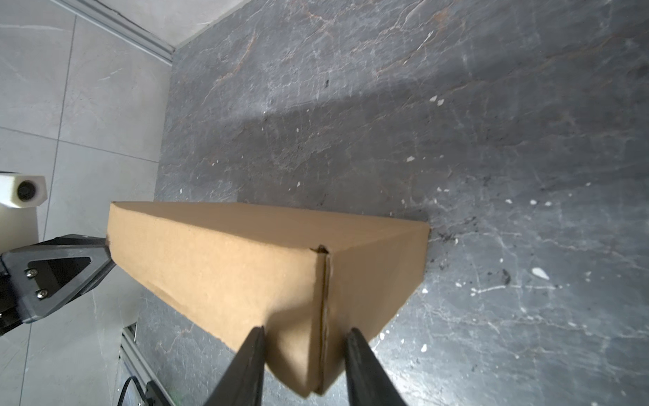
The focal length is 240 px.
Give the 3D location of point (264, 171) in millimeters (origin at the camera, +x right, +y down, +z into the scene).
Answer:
(-92, -44, 345)

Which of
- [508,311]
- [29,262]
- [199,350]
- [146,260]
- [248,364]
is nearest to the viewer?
[248,364]

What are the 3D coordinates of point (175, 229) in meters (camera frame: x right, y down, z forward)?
(-0.090, 0.015, 0.135)

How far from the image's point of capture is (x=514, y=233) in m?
0.19

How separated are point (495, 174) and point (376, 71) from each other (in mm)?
152

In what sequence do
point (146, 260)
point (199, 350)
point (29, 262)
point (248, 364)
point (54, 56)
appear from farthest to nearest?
1. point (54, 56)
2. point (199, 350)
3. point (29, 262)
4. point (146, 260)
5. point (248, 364)

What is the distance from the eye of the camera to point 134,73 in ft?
1.90

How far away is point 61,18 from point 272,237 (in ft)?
2.50

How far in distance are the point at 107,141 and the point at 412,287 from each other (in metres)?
0.73

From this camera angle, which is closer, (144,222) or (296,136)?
(144,222)

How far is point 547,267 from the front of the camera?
0.18 m

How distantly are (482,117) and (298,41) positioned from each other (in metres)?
0.25

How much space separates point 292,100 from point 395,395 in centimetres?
32.6

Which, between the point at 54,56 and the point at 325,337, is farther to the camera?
the point at 54,56

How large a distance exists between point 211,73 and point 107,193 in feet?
1.32

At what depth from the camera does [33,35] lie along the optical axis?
43.7cm

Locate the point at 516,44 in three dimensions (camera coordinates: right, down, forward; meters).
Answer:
(0.148, -0.116, 0.197)

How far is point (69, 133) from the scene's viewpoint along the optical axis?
488mm

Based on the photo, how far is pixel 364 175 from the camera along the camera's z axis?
257 mm

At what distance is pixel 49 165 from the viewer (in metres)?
0.47

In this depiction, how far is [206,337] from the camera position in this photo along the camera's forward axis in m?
0.39

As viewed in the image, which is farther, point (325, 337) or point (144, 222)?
point (144, 222)

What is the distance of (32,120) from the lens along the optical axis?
17.42 inches
